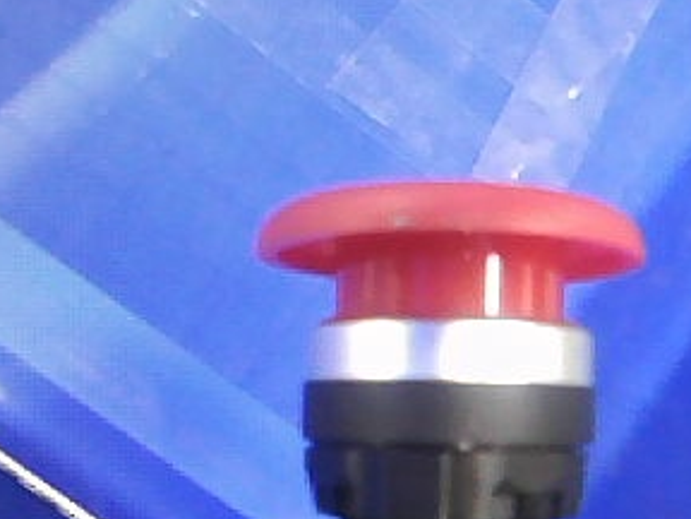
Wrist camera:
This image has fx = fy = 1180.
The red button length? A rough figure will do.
Approx. 4 centimeters.
